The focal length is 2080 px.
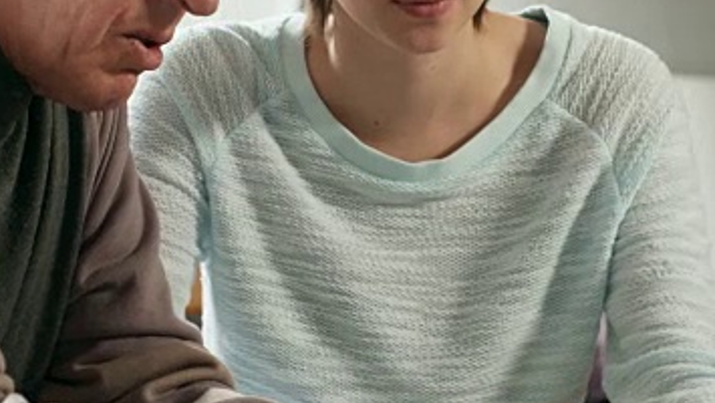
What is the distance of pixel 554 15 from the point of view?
2065 mm

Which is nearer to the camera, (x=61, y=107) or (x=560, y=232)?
(x=61, y=107)

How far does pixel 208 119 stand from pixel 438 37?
25 cm

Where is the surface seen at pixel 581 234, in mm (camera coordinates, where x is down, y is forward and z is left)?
(31, 1958, -211)

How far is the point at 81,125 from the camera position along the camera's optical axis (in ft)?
5.21

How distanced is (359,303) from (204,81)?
0.26 meters

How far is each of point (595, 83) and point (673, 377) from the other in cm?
33

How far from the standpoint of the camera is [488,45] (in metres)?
2.02

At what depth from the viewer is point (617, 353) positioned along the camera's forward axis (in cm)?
191

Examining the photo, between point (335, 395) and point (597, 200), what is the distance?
0.31 m

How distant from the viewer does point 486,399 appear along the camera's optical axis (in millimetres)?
1957

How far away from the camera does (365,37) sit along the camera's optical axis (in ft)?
6.50

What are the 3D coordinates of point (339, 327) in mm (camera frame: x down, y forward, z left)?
(119, 1961, 17)

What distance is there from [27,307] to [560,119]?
0.62m

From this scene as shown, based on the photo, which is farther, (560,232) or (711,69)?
(711,69)

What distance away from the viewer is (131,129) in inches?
77.3

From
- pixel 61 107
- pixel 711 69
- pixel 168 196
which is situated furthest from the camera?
pixel 711 69

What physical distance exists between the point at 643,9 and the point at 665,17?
3 cm

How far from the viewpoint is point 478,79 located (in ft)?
6.57

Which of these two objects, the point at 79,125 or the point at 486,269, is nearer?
the point at 79,125

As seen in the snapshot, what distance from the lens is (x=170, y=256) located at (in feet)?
6.25

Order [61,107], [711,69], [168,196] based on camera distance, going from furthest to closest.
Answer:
1. [711,69]
2. [168,196]
3. [61,107]

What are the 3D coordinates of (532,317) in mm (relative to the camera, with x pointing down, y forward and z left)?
(109, 1956, -165)
